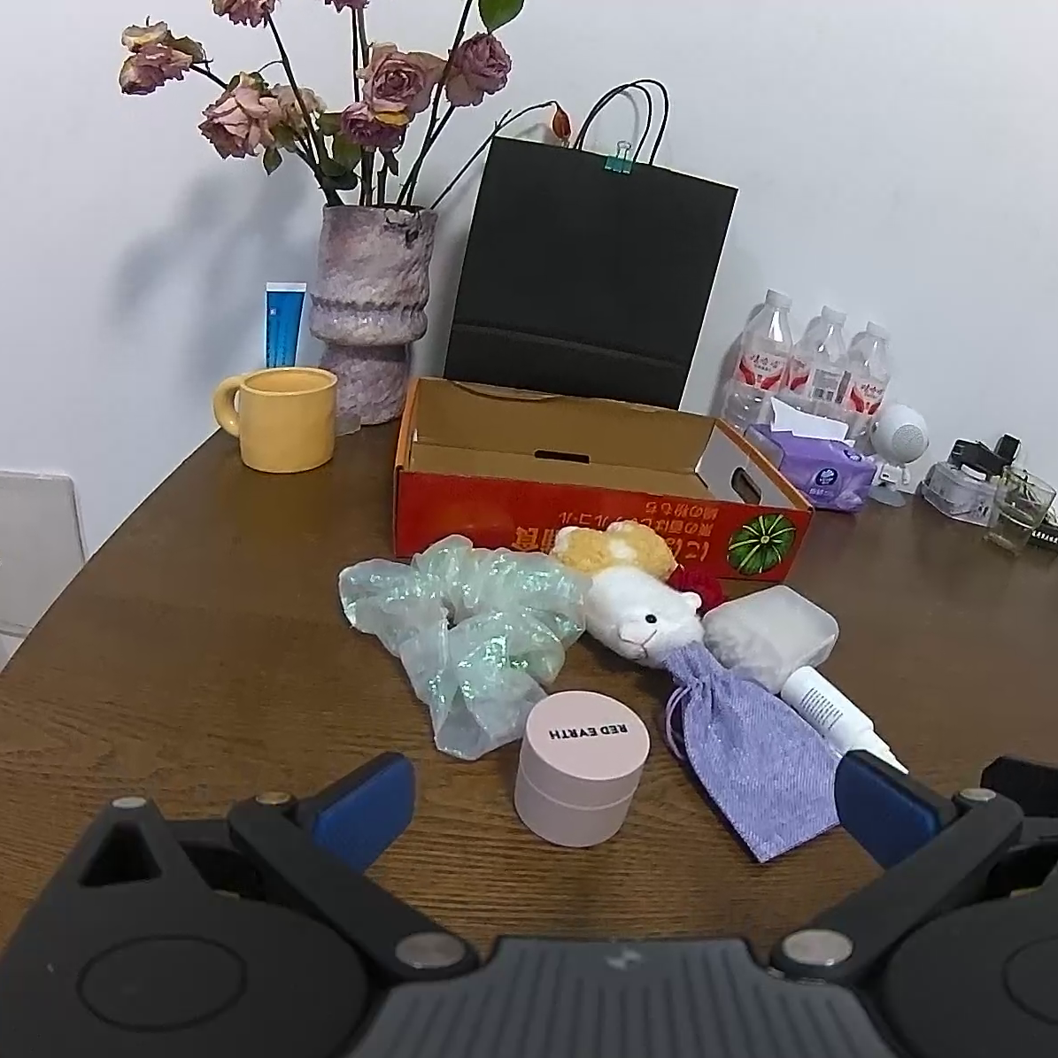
After rotating this photo by 180 degrees, is the white alpaca plush at pixel (639, 617) to the right or left of the yellow mug at pixel (285, 417)?
1) right 2) left
2)
If a robot misplaced the white alpaca plush at pixel (639, 617) onto the yellow mug at pixel (285, 417)'s location, which direction in the image fixes it, right or left?
1) right 2) left
1)
If y coordinates were measured upward from the bottom edge of the photo, which of the white alpaca plush at pixel (639, 617) or the yellow mug at pixel (285, 417) would have the smaller y?
1) the yellow mug 2) the white alpaca plush
2)
